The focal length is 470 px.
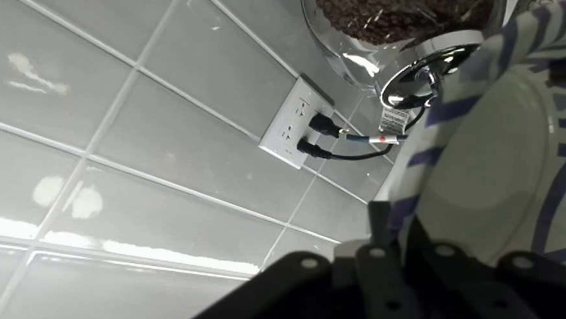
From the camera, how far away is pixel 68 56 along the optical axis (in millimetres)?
427

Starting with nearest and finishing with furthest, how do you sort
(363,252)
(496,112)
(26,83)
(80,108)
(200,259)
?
1. (363,252)
2. (496,112)
3. (26,83)
4. (80,108)
5. (200,259)

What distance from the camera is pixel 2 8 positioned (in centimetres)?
37.6

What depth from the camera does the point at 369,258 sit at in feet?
0.402

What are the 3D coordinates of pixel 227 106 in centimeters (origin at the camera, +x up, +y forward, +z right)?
(6.5, 58.9, -6.7)

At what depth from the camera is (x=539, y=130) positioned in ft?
0.556

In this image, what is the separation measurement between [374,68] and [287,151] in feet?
0.800

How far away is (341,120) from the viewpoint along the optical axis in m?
0.778

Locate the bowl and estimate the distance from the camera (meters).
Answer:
(523, 138), 0.170 meters

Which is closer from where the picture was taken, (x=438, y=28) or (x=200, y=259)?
(x=438, y=28)

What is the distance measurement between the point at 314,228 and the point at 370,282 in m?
0.794

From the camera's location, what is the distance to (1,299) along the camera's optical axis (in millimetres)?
496

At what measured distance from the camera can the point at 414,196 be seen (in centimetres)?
13.3

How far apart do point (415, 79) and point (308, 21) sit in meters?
0.130

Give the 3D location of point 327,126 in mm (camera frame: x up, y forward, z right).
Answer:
(49, 707, 66)

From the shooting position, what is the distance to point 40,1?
0.393m

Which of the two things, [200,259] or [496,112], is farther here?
[200,259]

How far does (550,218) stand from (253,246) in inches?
24.59
